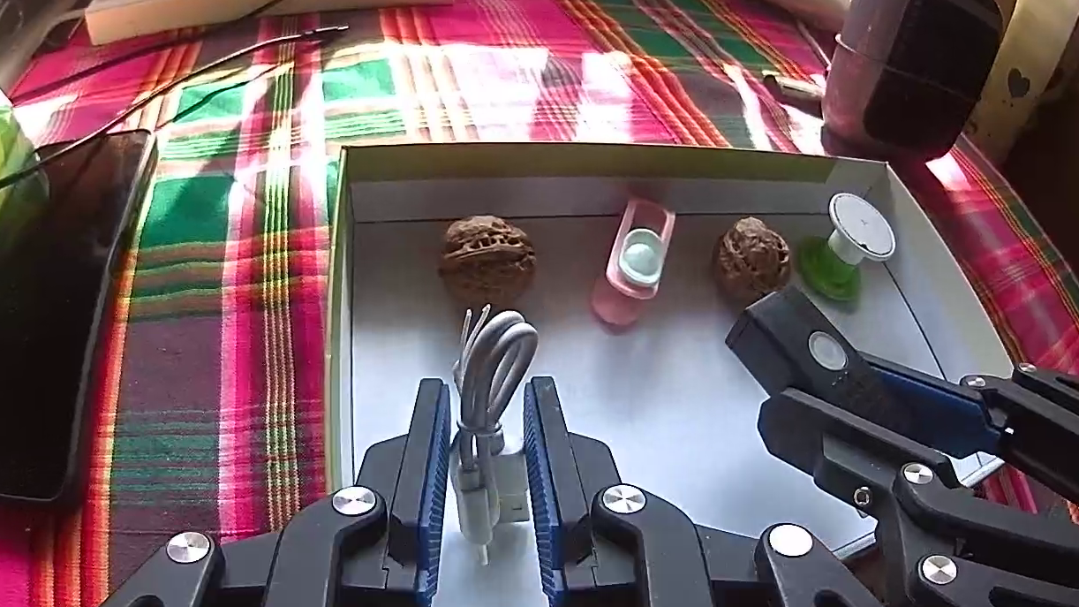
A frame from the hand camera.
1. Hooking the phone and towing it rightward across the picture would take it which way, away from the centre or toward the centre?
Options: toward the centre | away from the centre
toward the centre
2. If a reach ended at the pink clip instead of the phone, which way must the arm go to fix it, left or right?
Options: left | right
left
